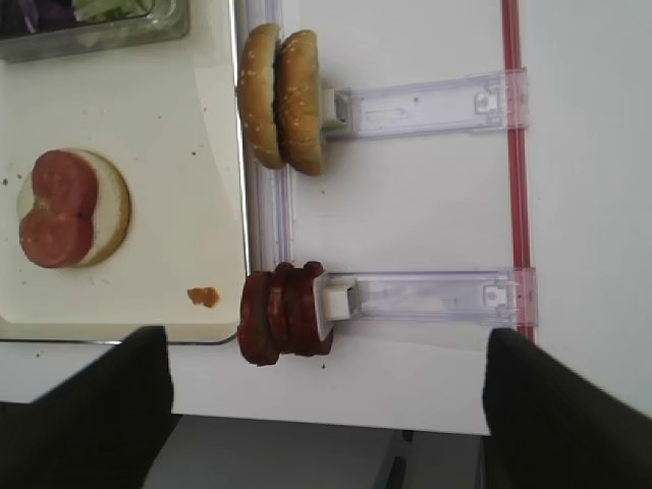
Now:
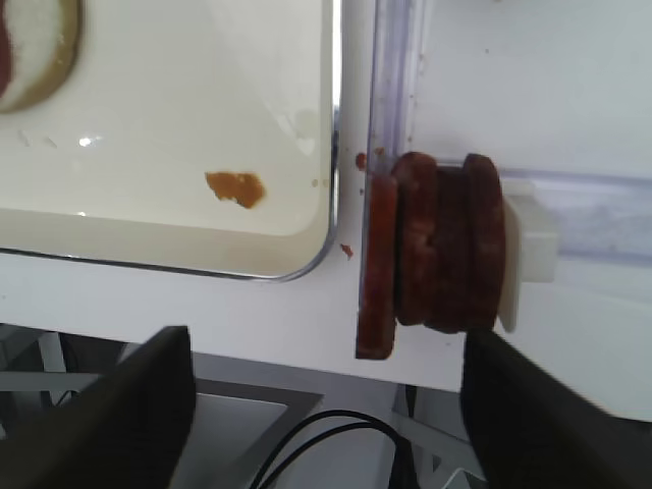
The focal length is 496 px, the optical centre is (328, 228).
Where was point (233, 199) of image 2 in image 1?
[202, 303]
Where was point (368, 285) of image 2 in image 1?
[249, 319]
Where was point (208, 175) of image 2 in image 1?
[188, 291]
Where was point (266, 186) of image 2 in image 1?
[219, 294]
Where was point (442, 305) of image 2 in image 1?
[291, 332]
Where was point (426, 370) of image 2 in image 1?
[323, 410]
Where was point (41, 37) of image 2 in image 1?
[109, 225]
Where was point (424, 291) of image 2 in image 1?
[280, 324]
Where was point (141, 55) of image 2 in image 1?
[157, 231]
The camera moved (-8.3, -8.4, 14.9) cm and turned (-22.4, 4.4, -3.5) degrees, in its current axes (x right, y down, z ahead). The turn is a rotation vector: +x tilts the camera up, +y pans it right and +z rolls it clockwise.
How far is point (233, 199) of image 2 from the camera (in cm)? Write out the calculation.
Same point in image 1: (202, 303)
Lens distortion: small
With the camera's turn undone = (202, 303) rotated by (22.4, -4.4, 3.5) degrees = (158, 96)
Shift in y = 96 − 199 = -103 px
Pixels from centre = 96 − 228 = -132 px
Depth = (focal length × move down − pixels from centre × move ahead) ÷ shift = (496 × (-8.4) − (-132) × 14.9) ÷ (-103) = (-4166.4 − (-1966.8)) ÷ (-103) = -2199.6 ÷ (-103) = 21.4 cm
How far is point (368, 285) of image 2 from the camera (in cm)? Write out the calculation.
Same point in image 1: (249, 319)
Lens distortion: small
With the camera's turn undone = (249, 319) rotated by (22.4, -4.4, 3.5) degrees = (209, 116)
Shift in y = 116 − 285 = -169 px
Pixels from centre = 116 − 228 = -112 px
Depth = (focal length × move down − pixels from centre × move ahead) ÷ shift = (496 × (-8.4) − (-112) × 14.9) ÷ (-169) = (-4166.4 − (-1668.8)) ÷ (-169) = -2497.6 ÷ (-169) = 14.8 cm
